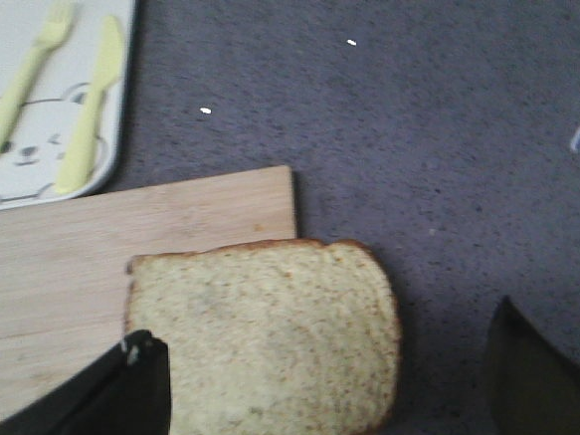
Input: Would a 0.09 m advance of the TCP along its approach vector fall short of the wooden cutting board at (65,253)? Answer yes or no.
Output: Yes
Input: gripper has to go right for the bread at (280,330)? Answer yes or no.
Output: No
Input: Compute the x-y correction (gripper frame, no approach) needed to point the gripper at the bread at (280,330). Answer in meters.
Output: The in-plane displacement from the gripper axis to the bread at (280,330) amounts to 0.021 m to the left and 0.069 m down.
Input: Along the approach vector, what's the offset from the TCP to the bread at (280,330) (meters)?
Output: 0.122 m ahead.
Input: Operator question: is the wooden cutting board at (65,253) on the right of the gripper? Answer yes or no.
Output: No
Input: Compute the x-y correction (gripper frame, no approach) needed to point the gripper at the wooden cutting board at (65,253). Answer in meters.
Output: You'd move 0.158 m to the left and 0.051 m down.
